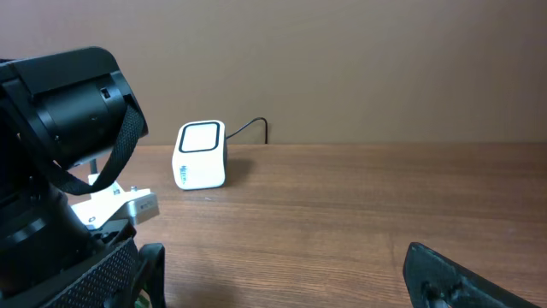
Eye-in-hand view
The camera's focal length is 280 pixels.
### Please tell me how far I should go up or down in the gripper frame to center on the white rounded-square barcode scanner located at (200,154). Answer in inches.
down: 5.2 in

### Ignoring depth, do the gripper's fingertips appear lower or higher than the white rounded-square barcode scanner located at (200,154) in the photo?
lower

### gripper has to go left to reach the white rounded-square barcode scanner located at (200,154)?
yes

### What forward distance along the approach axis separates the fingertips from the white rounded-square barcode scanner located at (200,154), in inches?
approximately 14.4 in

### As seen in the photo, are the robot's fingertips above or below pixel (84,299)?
above

